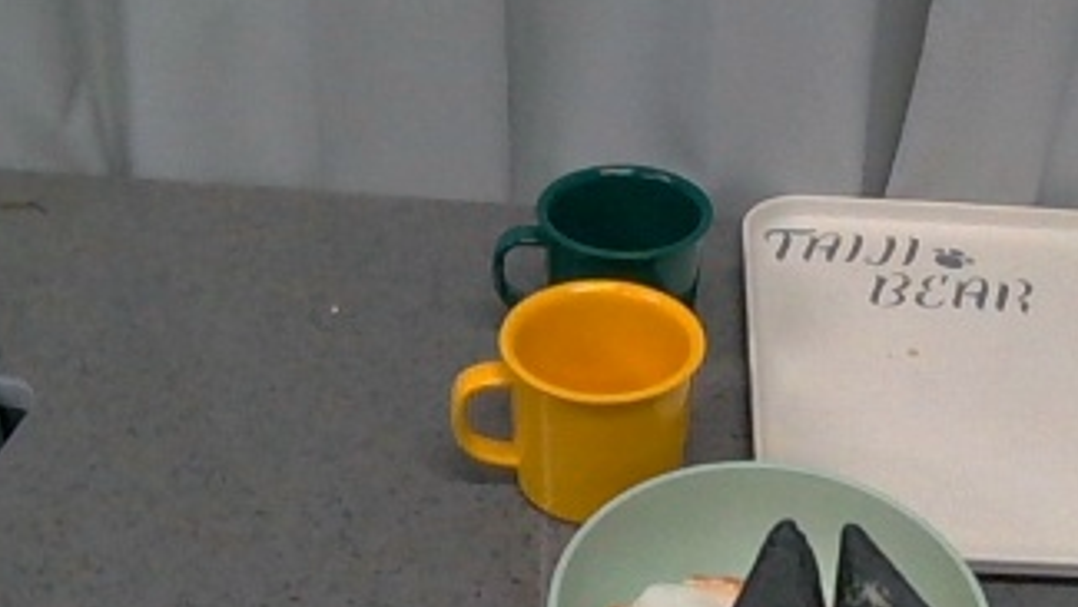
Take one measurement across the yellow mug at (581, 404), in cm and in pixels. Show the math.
Real span ≈ 9.3 cm
Edge pixels: (520, 482), (668, 295)
Span in the image = √((668 − 520)² + (482 − 295)²) = 238 px
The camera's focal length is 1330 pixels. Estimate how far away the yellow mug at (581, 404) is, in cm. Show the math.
Depth = focal length × real span ÷ span in the image = 1330 × 9.3 ÷ 238 = 52.0 cm
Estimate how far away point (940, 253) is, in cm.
70.1
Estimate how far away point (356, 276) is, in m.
0.659
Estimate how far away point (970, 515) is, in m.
0.528
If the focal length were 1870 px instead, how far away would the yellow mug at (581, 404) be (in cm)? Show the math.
Depth = focal length × real span ÷ span in the image = 1870 × 9.3 ÷ 238 = 73.1 cm
